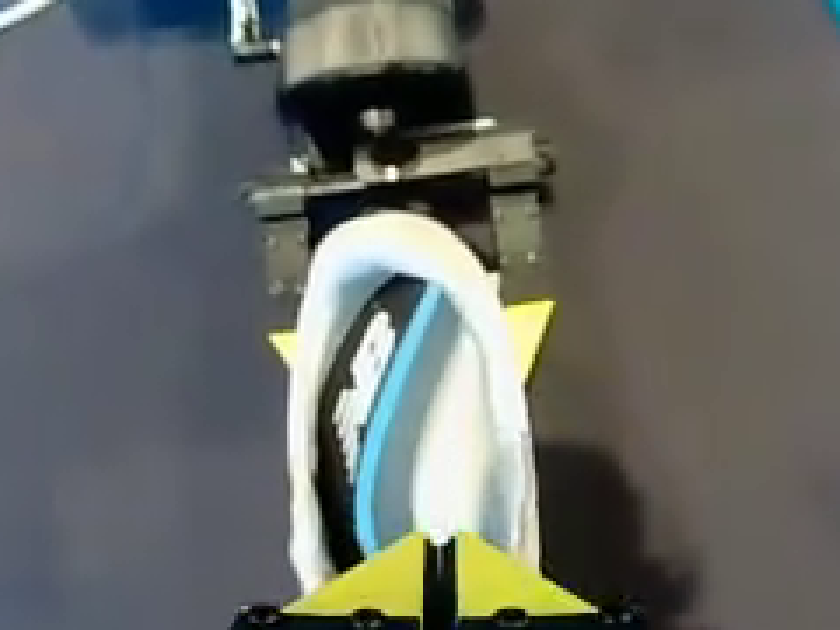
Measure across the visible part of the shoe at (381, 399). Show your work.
Physical span ≈ 8.7 cm
Edges: (290, 405), (524, 391)
Span in pixels = √((524 − 290)² + (405 − 391)²) = 234 px
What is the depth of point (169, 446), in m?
0.357
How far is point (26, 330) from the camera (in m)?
0.383
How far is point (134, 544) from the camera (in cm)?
34.8
